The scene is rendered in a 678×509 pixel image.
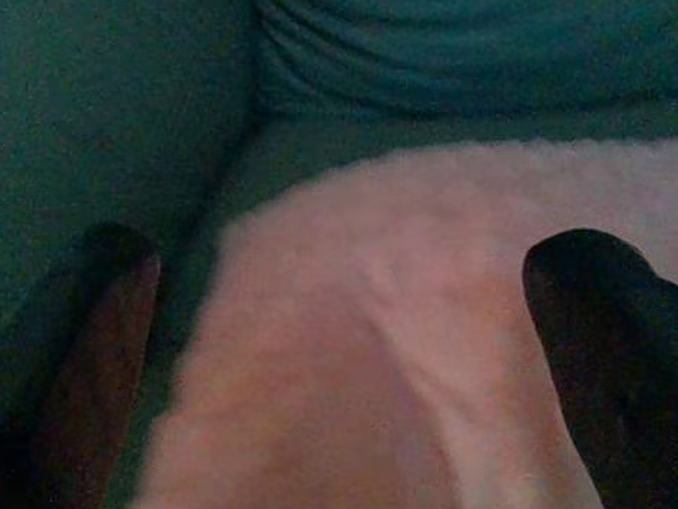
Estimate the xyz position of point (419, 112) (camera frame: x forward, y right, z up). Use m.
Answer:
(0.464, 0.064, 0.113)

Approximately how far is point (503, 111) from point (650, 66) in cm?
10.9

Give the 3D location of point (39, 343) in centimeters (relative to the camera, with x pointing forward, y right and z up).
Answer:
(6.5, -3.4, -1.0)

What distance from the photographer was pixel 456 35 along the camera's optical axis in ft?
1.43

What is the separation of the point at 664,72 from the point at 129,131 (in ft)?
1.27

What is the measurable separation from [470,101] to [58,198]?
1.066 feet

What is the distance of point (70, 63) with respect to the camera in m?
0.28

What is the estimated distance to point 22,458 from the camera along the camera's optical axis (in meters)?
0.06

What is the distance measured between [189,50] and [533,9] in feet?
0.82

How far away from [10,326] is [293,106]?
0.43m

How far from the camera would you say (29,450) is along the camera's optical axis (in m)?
0.06

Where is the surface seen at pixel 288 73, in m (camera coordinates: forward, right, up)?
(0.475, -0.042, 0.150)

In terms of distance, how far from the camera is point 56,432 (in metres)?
0.06

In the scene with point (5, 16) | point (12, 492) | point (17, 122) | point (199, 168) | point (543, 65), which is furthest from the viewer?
point (543, 65)

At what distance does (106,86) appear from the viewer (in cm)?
28.9

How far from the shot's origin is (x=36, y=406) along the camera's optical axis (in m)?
0.06

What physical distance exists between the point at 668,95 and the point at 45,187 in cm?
43.9

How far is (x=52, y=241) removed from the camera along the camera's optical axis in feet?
0.75

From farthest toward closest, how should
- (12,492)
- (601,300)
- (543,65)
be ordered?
(543,65), (601,300), (12,492)

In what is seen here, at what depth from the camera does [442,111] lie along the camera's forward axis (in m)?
0.46

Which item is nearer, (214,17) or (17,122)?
(17,122)

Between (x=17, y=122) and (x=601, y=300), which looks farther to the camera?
(x=17, y=122)

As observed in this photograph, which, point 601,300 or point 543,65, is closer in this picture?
point 601,300
